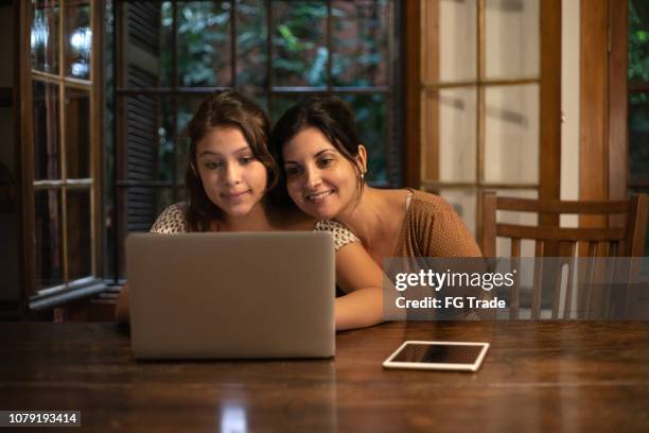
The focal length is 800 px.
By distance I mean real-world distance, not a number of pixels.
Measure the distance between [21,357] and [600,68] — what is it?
2374 millimetres

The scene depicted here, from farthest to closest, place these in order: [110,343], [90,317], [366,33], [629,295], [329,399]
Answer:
[366,33] → [90,317] → [629,295] → [110,343] → [329,399]

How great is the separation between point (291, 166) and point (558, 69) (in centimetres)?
161

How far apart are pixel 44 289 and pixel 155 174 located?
1357 mm

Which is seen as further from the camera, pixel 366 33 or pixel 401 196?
pixel 366 33

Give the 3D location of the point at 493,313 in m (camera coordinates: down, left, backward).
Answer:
(0.24, -0.42, -2.02)

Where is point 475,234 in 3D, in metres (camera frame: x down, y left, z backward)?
(0.07, -0.58, -3.07)

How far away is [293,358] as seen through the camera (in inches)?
46.5

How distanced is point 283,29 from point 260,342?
473cm

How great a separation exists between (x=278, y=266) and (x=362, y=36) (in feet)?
15.9

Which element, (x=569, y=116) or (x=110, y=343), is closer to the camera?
(x=110, y=343)

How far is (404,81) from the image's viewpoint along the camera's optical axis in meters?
3.20

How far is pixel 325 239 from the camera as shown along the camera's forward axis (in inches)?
44.1

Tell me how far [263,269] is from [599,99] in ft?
7.17

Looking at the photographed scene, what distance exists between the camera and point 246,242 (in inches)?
44.1

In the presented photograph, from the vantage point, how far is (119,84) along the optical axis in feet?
11.8

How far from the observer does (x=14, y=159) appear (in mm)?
2705

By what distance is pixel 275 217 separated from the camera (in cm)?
172

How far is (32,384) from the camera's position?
1.07 m

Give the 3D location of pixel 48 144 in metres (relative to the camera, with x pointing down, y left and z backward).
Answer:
(-0.26, 1.01, -2.94)

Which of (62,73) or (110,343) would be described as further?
(62,73)

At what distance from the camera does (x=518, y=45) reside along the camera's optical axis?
3.03m

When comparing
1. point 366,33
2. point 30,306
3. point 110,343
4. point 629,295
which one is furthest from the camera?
point 366,33
